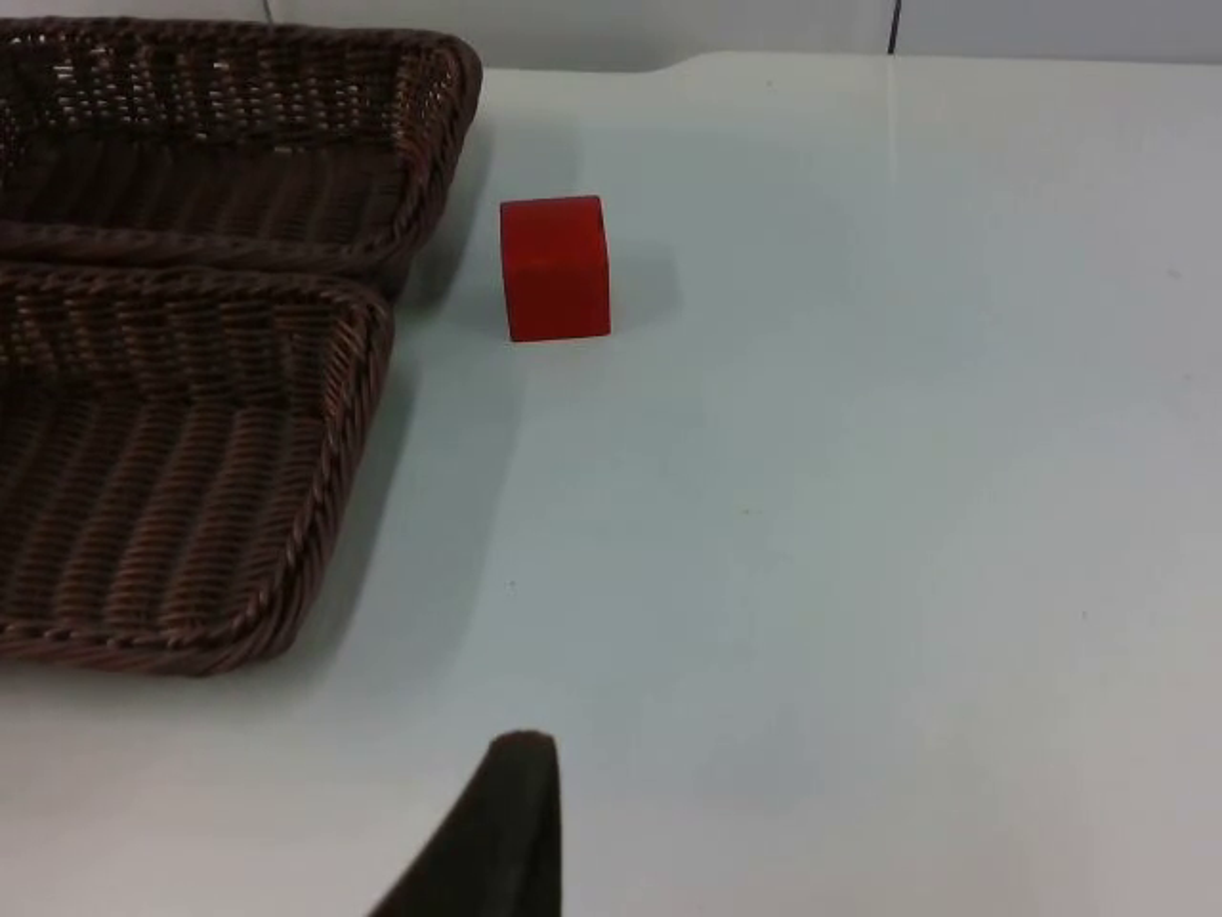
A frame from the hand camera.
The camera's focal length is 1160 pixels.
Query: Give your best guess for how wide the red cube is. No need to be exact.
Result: 5 cm
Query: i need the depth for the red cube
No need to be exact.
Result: 54 cm
